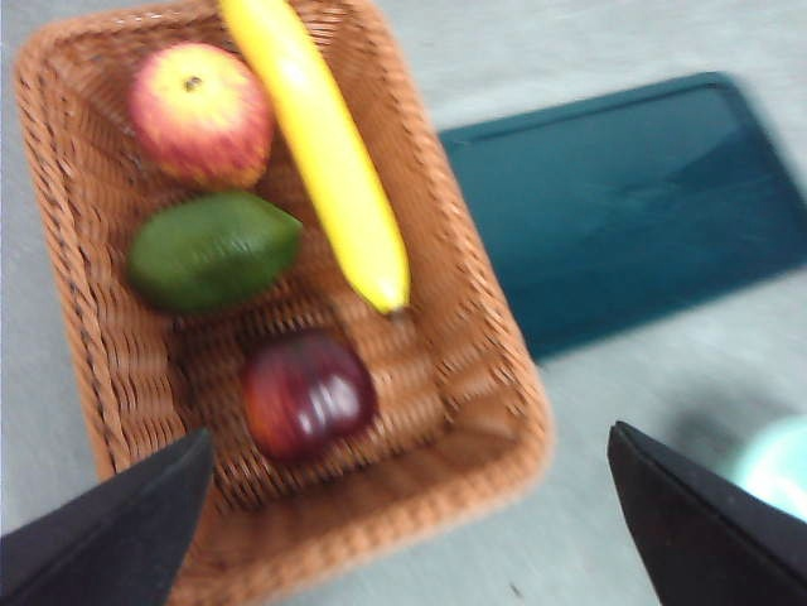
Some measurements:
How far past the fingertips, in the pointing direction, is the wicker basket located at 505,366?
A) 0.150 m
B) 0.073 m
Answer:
A
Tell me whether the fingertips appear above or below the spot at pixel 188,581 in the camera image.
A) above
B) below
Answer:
A
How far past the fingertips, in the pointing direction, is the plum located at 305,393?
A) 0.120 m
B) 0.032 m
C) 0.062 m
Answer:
A
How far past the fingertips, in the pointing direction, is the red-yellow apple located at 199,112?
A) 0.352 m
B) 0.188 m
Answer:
B
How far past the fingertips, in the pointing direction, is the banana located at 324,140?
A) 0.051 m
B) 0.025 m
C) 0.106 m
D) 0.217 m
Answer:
D
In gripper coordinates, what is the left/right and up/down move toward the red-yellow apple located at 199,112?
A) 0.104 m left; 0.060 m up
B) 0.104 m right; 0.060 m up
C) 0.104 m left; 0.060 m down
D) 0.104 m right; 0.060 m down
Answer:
A
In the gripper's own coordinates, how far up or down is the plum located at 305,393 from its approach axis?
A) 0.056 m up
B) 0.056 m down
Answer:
B
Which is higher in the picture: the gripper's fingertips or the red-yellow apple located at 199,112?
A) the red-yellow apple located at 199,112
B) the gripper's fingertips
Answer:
A
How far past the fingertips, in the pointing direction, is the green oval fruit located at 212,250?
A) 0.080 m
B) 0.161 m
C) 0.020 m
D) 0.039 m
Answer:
B
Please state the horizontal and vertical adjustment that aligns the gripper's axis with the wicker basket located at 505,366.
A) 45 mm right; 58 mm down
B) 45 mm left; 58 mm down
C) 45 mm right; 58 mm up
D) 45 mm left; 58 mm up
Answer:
A
